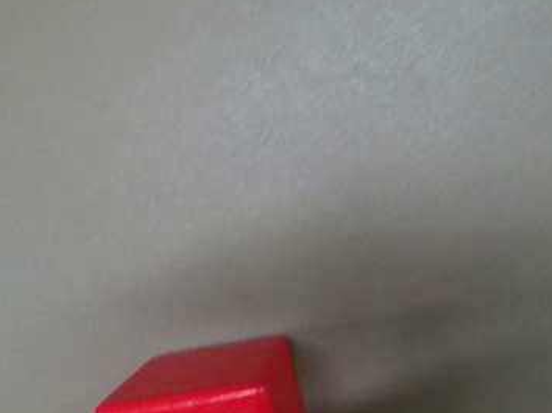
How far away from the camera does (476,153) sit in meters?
0.185

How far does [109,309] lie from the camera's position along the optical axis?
0.201 metres

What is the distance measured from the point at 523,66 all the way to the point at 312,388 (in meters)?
0.117

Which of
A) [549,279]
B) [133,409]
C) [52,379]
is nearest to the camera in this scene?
[133,409]

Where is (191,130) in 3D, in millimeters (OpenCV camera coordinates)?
(-27, -24, 196)

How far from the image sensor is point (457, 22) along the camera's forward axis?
0.605 feet

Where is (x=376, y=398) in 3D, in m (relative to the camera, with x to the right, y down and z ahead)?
(0.032, 0.062, 0.191)

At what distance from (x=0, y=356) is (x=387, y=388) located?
5.32 inches

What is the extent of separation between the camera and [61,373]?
205 mm

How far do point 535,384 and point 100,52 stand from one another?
0.568 ft

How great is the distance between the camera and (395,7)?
0.186 meters

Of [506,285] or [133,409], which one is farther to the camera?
[506,285]

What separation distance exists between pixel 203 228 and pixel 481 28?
10.3cm

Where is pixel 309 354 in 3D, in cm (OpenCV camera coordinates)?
(1.1, 4.8, 19.3)

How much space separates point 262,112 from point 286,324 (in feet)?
0.223

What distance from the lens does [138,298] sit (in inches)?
7.87

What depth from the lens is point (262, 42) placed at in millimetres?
192

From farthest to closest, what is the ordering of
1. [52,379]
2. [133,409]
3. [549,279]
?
1. [52,379]
2. [549,279]
3. [133,409]

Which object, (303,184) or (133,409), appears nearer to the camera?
(133,409)

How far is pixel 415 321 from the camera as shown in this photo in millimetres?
189

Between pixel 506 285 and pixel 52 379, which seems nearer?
pixel 506 285

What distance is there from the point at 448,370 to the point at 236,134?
0.100m

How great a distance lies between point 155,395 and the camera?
154mm
